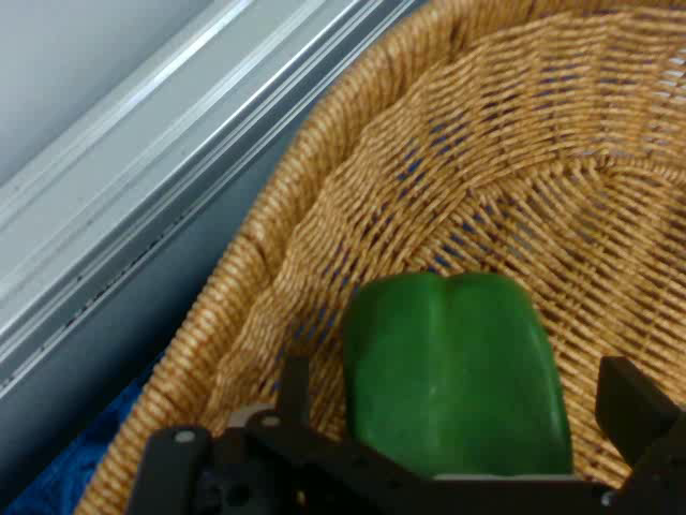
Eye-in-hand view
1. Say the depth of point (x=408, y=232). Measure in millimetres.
Estimated at 247 millimetres.
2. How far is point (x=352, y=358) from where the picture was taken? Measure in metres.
Around 0.190 metres.
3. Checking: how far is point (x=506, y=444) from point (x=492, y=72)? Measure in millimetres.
~132 millimetres
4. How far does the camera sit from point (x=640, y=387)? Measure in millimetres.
152 millimetres.
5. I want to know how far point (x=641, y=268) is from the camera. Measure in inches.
Point (x=641, y=268) sits about 10.0 inches away.
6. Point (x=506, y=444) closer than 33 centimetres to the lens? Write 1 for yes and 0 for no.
1
